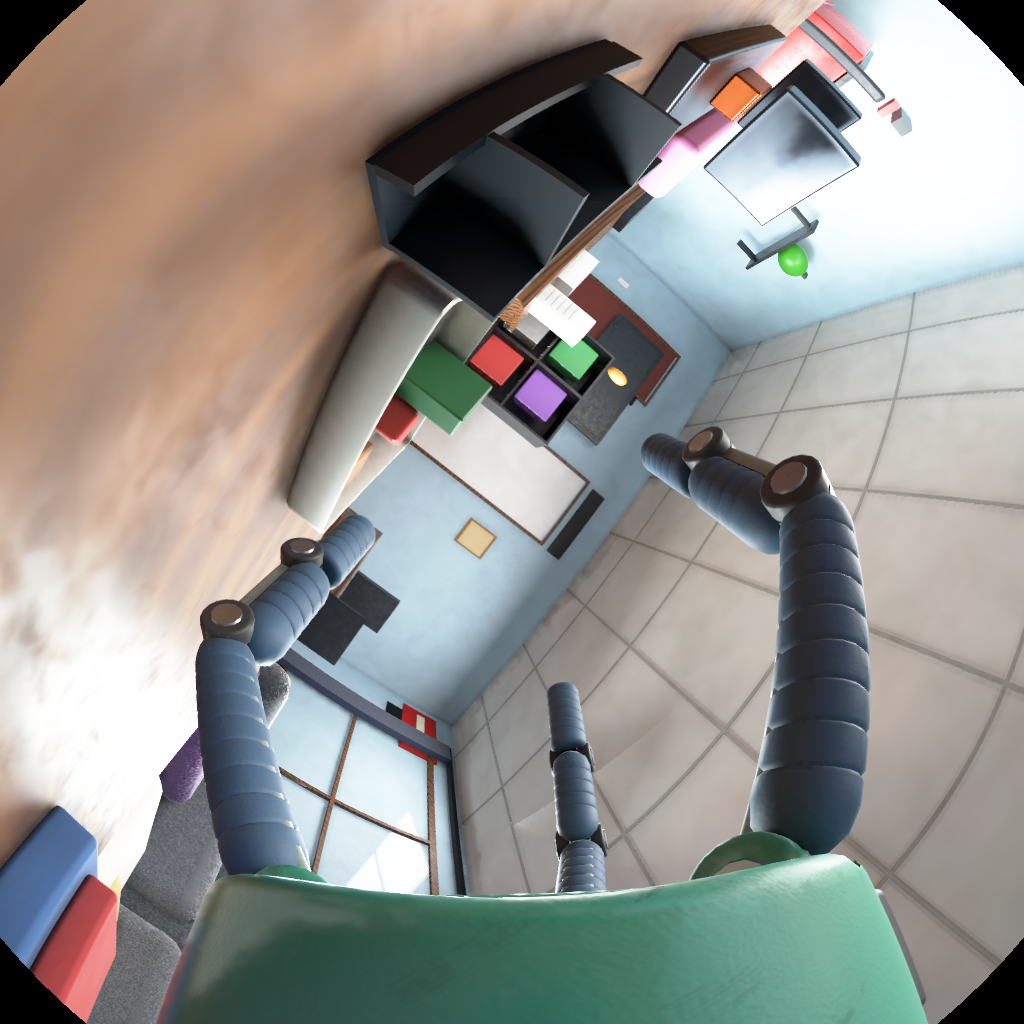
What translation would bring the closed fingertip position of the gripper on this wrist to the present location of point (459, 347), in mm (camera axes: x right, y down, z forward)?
(-46, -151, 123)

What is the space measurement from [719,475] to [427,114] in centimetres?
13.1

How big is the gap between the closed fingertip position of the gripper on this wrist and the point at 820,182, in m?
0.376

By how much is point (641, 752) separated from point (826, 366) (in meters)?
3.411

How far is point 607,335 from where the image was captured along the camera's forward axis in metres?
4.109

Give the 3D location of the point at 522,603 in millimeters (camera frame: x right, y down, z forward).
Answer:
(116, 1008, 4343)

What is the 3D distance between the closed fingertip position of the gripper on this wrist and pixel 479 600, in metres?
4.209

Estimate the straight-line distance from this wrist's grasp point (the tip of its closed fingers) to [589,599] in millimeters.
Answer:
3843

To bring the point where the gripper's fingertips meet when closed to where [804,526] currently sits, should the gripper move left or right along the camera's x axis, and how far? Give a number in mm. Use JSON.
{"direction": "right", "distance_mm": 44}

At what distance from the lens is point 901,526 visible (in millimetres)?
1379

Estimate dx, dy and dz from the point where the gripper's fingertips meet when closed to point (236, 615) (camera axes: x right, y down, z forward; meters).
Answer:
(-0.073, 0.000, -0.085)

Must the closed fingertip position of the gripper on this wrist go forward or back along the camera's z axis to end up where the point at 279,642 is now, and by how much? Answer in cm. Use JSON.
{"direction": "back", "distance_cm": 7.9}

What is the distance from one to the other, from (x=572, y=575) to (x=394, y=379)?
4.376 metres

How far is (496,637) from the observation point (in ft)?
14.209

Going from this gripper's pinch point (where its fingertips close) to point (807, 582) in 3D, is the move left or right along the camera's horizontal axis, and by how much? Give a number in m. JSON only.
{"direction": "right", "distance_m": 0.039}

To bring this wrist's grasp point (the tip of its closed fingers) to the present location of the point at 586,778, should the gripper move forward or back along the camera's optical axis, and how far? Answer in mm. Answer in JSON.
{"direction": "back", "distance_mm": 33}

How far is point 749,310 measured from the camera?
12.014 feet

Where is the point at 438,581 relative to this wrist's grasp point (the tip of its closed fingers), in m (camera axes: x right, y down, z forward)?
(-0.784, 0.710, 3.991)

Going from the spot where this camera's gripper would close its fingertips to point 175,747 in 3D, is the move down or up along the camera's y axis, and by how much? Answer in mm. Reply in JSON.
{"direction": "down", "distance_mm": 230}

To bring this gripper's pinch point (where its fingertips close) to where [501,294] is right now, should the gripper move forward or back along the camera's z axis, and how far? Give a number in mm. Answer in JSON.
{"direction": "back", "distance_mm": 37}
